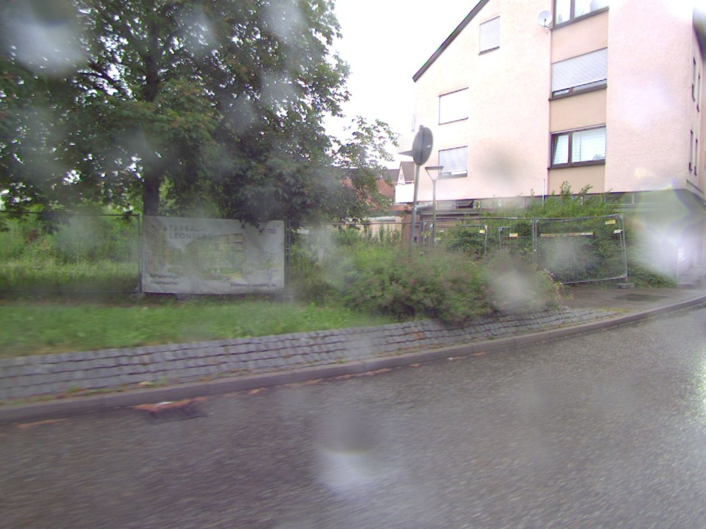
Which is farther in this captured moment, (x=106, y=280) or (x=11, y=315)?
(x=106, y=280)

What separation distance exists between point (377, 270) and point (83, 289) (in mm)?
7696

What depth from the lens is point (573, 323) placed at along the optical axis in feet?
32.5

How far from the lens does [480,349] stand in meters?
8.03

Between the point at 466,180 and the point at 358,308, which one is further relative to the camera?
the point at 466,180

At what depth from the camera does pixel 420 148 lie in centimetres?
867

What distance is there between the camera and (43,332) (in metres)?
5.33

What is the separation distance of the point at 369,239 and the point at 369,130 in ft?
32.5

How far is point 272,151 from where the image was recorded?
12147 millimetres

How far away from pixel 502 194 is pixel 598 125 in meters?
4.87

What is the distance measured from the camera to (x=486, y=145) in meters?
25.5

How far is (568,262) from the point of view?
1733 centimetres

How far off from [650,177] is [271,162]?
14321 millimetres

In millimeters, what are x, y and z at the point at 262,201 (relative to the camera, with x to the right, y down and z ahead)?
(-2067, -1373, 12213)

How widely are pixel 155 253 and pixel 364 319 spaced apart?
269 inches

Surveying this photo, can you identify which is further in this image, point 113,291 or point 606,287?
point 606,287

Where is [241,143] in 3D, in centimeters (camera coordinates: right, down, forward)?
(-271, -283, 1291)

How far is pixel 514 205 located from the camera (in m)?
20.3

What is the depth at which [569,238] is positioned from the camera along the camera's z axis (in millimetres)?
17293

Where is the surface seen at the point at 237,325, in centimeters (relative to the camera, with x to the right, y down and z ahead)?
(-141, 71, 652)

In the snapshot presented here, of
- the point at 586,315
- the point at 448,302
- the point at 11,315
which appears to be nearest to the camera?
the point at 11,315

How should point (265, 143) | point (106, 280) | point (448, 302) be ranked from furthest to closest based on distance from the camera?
1. point (106, 280)
2. point (265, 143)
3. point (448, 302)

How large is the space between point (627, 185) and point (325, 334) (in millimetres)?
16804
